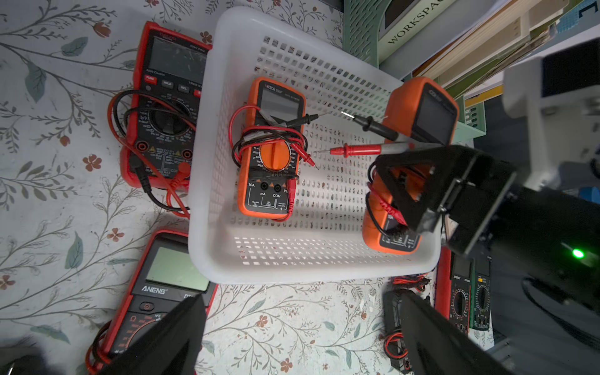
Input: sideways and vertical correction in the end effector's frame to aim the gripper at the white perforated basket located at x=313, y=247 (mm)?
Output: right 19 mm / down 116 mm
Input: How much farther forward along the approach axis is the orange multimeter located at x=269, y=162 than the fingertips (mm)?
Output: 201 mm
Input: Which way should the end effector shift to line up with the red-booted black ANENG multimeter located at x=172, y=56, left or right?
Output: left
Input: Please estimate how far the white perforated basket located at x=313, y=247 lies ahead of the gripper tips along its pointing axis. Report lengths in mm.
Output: 164 mm
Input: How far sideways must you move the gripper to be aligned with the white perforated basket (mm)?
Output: right 19 mm
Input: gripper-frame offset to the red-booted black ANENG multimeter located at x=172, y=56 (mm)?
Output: left 144 mm / up 104 mm / forward 212 mm
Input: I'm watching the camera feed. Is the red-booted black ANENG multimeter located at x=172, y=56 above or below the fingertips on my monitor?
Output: above
